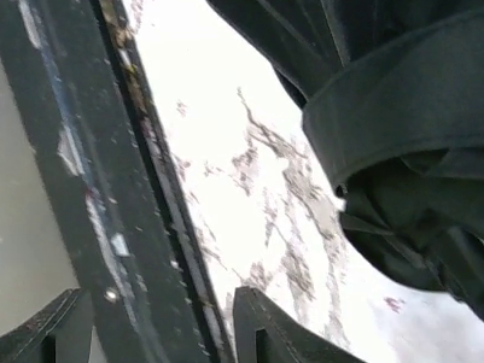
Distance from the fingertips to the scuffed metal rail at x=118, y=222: 7.8 in.
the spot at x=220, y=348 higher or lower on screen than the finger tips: Lower.
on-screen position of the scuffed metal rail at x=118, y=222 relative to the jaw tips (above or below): Above.
